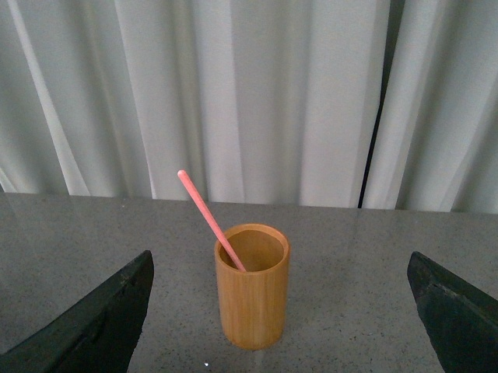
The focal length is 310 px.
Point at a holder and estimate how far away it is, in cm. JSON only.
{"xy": [250, 288], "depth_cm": 30.4}
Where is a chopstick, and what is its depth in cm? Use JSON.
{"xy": [208, 218], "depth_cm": 32.0}
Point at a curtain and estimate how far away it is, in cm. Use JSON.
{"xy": [257, 93], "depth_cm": 52.1}
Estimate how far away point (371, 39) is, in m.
0.46
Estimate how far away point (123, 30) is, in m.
0.47
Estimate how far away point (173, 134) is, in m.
0.58
